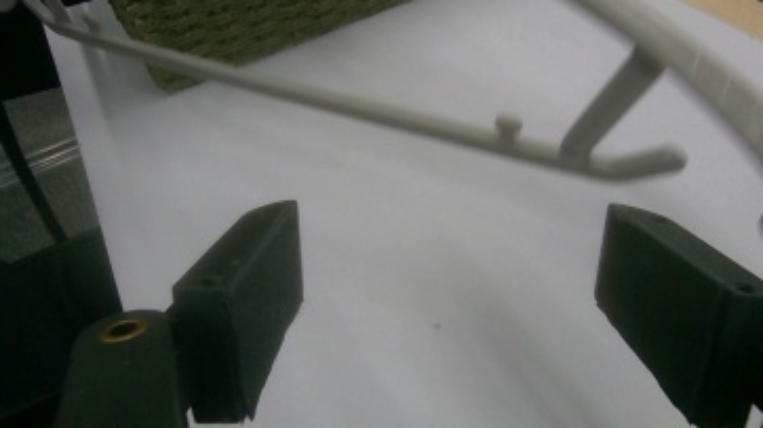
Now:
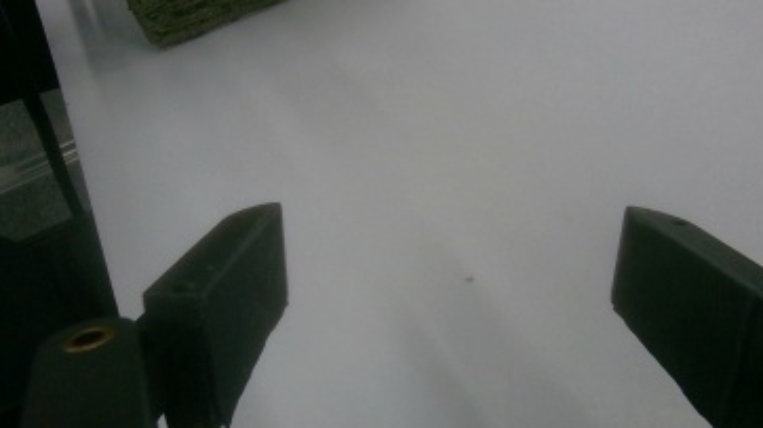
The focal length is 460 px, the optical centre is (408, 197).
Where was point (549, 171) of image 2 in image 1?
[508, 227]
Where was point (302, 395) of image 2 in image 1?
[292, 420]
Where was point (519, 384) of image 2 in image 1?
[472, 415]
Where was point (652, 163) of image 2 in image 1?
[595, 223]
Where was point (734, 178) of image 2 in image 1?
hidden
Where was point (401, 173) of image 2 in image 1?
[382, 224]
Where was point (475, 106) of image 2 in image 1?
[448, 163]
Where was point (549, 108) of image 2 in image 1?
[512, 168]
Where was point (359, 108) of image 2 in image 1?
[347, 160]
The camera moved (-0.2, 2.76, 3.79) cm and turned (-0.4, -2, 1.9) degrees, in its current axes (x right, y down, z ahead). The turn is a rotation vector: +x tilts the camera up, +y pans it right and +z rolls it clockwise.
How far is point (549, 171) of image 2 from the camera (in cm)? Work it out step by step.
Match in image 1: (508, 227)
Lens distortion: small
With the camera's turn undone = (508, 227) rotated by (0.4, 2, -1.9) degrees = (526, 220)
Disparity in y = 220 - 171 = 49 px
Pixels from centre = 220 - 197 = 23 px
Depth = (focal length * move down - pixels from centre * move ahead) / disparity = (460 * 2.76 - 23 * 3.79) / 49 = (1269.6 - 87.17) / 49 = 1182.43 / 49 = 24.1 cm
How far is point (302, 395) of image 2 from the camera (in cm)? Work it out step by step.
Match in image 1: (292, 420)
Lens distortion: small
With the camera's turn undone = (292, 420) rotated by (0.4, 2, -1.9) degrees = (317, 418)
Disparity in y = 418 - 395 = 23 px
Pixels from centre = 418 - 197 = 221 px
Depth = (focal length * move down - pixels from centre * move ahead) / disparity = (460 * 2.76 - 221 * 3.79) / 23 = (1269.6 - 837.59) / 23 = 432.01 / 23 = 18.8 cm
